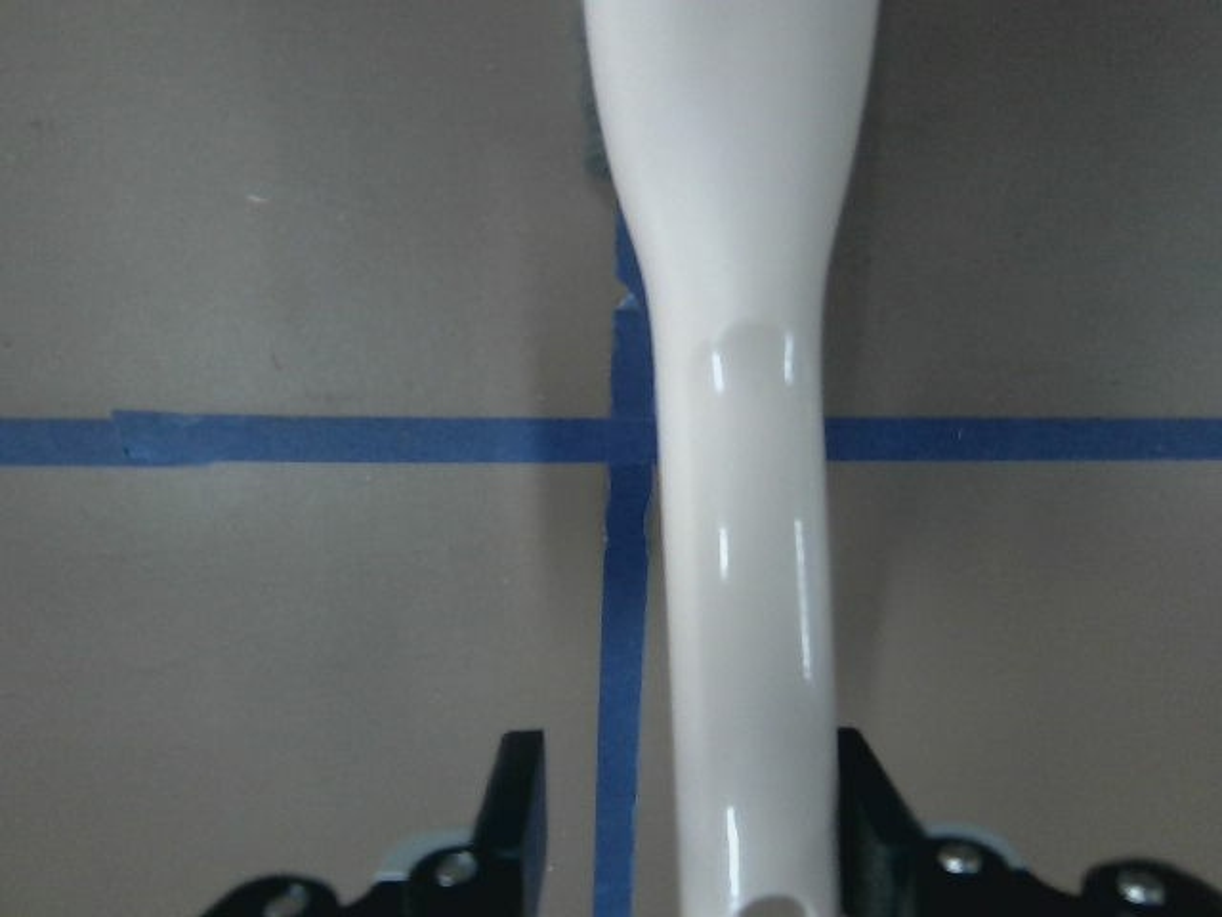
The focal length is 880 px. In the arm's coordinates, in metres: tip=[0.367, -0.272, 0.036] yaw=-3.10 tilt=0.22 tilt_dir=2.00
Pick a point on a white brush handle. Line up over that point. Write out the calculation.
White brush handle: pixel (728, 96)
Where the gripper would land: (682, 784)
Gap right in the picture ≈ 0.003 m
Gap up in the picture ≈ 0.114 m
Picture right, in the arm's axes = (cos(yaw), sin(yaw)) = (cos(-3.10), sin(-3.10)) = (-0.999, -0.042)
Picture up, in the arm's axes = (-sin(yaw), cos(yaw)) = (0.042, -0.999)
Move = gap right · picture right + gap up · picture up = 0.003 · (-0.999, -0.042) + 0.114 · (0.042, -0.999) = (0.002, -0.114) m
New position = tip + move = (0.367, -0.272) + (0.002, -0.114) = (0.369, -0.386) m
Distance to move = √(0.002² + (-0.114)²) = 0.114 m
Lined up already (within 0.02 m)? 0.114 ≥ 0.02, so no
